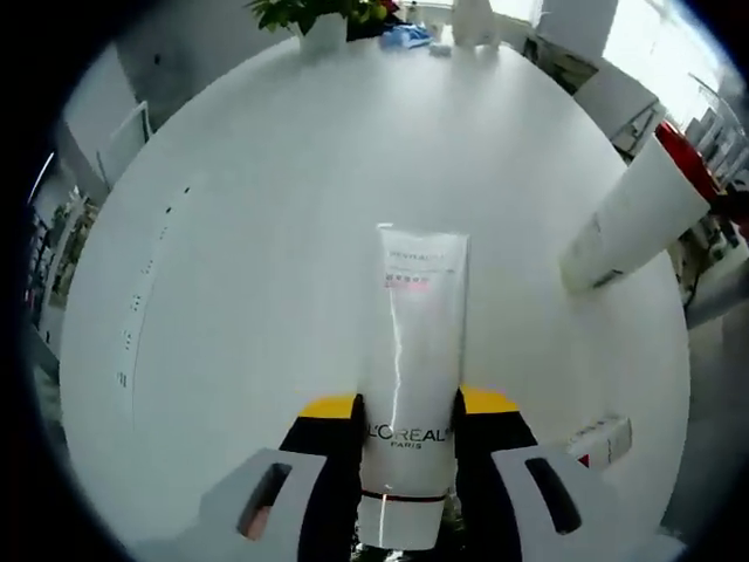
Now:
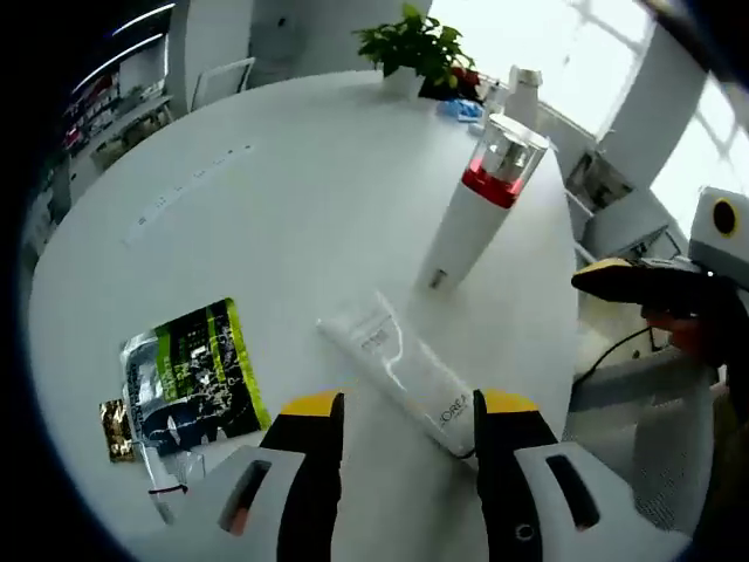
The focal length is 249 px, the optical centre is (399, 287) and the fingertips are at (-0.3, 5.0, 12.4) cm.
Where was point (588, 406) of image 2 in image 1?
[702, 321]
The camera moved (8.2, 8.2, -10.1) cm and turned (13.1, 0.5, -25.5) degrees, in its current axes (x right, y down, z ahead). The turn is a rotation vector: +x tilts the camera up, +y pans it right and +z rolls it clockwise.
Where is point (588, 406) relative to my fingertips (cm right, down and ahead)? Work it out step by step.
Same point in image 1: (702, 321)
Lens distortion: too large to triangulate
Depth by eye ≈ 18.7 cm
Right of the camera ≈ 20.5 cm
Down from the camera ≈ 12.9 cm
Offset = (right, down, depth) - fingertips = (20.5, 12.9, 18.7) - (-0.3, 5.0, 12.4) = (20.8, 7.9, 6.3) cm
Between the fingers? no
